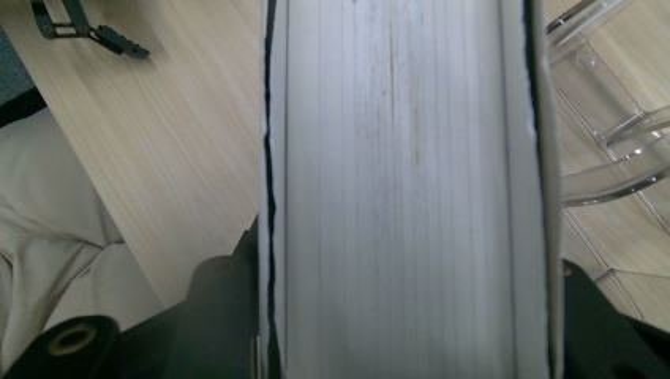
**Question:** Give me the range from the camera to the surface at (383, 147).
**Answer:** 2.5 inches

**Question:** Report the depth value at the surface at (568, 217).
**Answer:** 10.5 inches

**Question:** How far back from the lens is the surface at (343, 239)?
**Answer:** 2.5 inches

